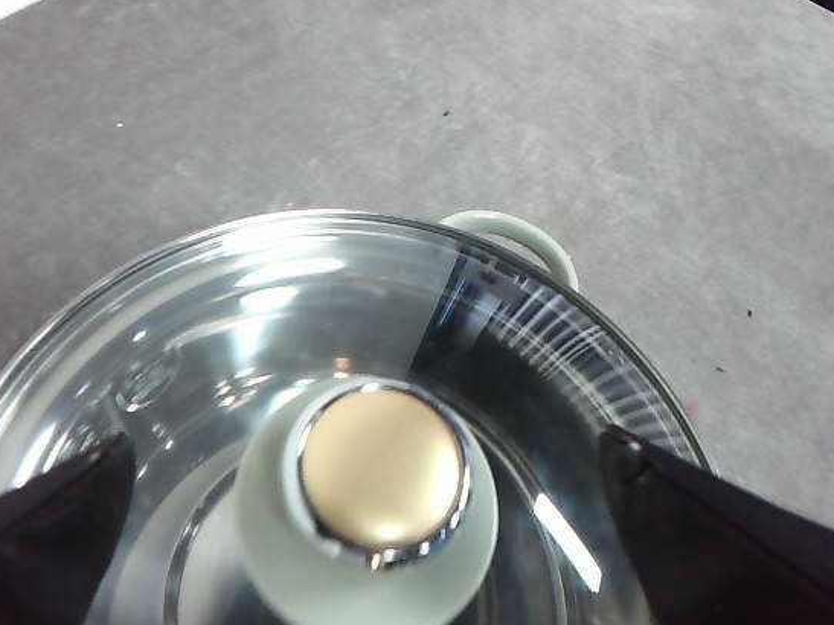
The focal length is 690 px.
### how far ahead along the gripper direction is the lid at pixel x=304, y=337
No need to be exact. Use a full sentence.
The along-axis distance from the fingertips to the lid at pixel x=304, y=337 works out to 15 cm.

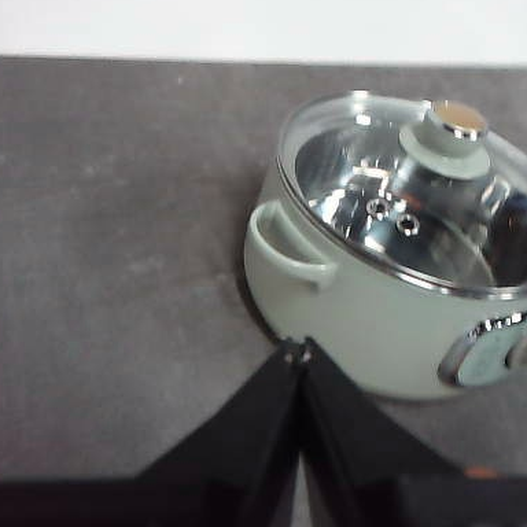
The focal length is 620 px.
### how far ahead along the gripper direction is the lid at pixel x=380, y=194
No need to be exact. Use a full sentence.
The along-axis distance from the fingertips to the lid at pixel x=380, y=194 works out to 42 cm.

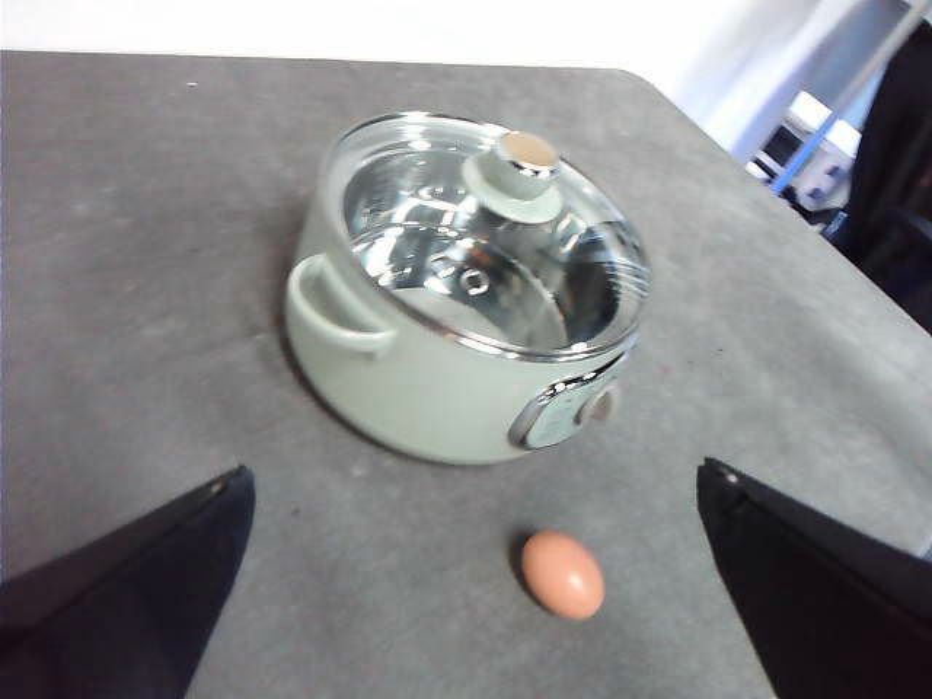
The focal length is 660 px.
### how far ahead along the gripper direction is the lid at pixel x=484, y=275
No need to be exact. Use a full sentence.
The along-axis distance from the fingertips to the lid at pixel x=484, y=275 works out to 42 cm.

